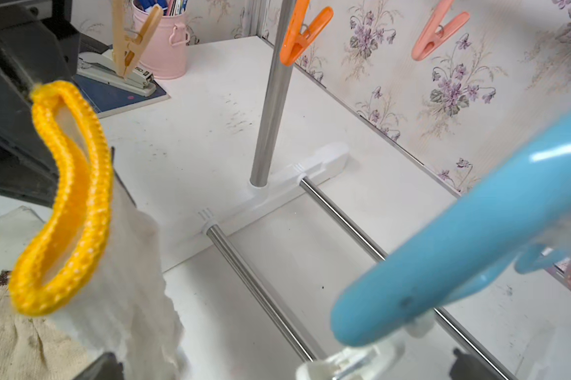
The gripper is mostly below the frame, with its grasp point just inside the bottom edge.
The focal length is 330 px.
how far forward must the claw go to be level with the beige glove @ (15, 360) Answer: 11.7 centimetres
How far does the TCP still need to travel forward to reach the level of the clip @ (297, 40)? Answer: 25.6 centimetres
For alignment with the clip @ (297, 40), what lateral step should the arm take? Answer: 1.3 centimetres to the right
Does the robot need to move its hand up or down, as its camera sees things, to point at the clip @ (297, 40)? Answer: up
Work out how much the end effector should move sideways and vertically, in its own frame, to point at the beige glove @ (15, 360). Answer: 21.7 centimetres to the left, then 15.3 centimetres down
